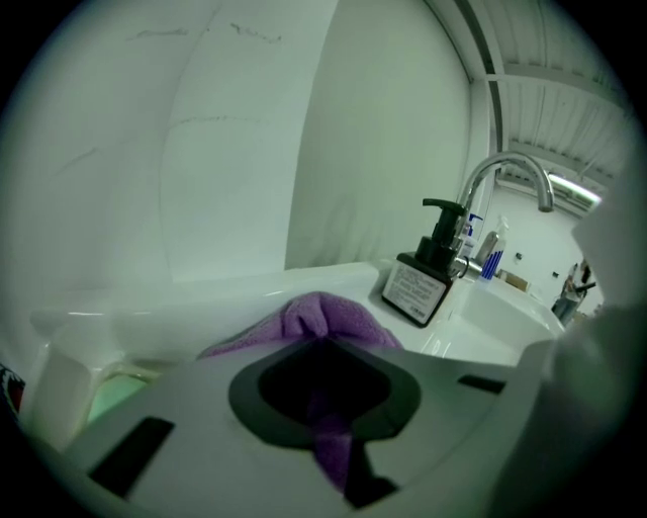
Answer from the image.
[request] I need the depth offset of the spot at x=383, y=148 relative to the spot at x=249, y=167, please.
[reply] The gap is 27.5 cm.
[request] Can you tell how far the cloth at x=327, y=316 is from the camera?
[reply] That's 10.9 cm.
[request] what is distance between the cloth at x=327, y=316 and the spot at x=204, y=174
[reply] Looks like 12.9 cm.
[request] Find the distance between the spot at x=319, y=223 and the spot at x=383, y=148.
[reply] Around 29.7 cm, point to point.
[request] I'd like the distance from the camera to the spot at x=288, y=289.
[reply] 12.4 cm from the camera.
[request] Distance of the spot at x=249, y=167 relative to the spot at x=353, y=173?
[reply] It's about 32.3 cm.
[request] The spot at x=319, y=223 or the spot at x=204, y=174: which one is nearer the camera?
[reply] The spot at x=204, y=174 is in front.
